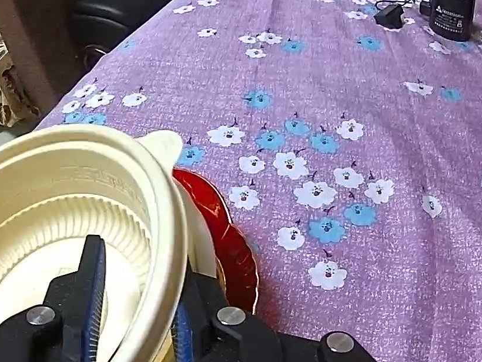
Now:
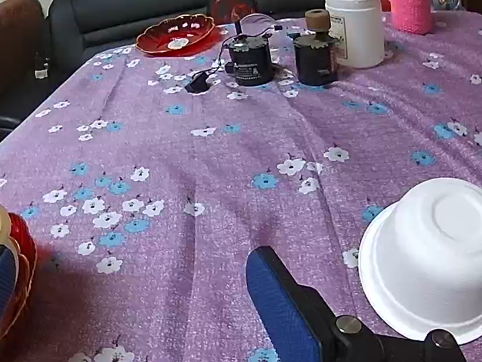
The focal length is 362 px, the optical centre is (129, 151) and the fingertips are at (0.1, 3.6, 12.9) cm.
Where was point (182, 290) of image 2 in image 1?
[424, 335]
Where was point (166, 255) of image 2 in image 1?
[407, 276]
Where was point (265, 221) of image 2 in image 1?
out of view
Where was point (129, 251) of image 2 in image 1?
[354, 255]
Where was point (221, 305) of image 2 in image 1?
[460, 361]
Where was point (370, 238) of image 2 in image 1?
out of view
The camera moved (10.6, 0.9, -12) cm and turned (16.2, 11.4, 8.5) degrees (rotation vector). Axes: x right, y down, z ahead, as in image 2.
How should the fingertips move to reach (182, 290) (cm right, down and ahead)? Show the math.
Same point in image 1: (424, 335)
Lens distortion: too large to triangulate
Estimated depth ≈ 24.2 cm
Right of the camera ≈ 3.7 cm
Down from the camera ≈ 9.9 cm
From the fingertips = (right, down, depth) - fingertips = (3.7, 9.9, 24.2) - (0.1, 3.6, 12.9) = (3.6, 6.3, 11.3) cm
Is that point where the fingertips would close? no
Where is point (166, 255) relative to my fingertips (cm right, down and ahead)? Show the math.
Same point in image 1: (407, 276)
Lens distortion: too large to triangulate
Estimated depth ≈ 27.5 cm
Right of the camera ≈ 2.9 cm
Down from the camera ≈ 8.2 cm
From the fingertips = (right, down, depth) - fingertips = (2.9, 8.2, 27.5) - (0.1, 3.6, 12.9) = (2.8, 4.6, 14.6) cm
Is that point where the fingertips would close? no
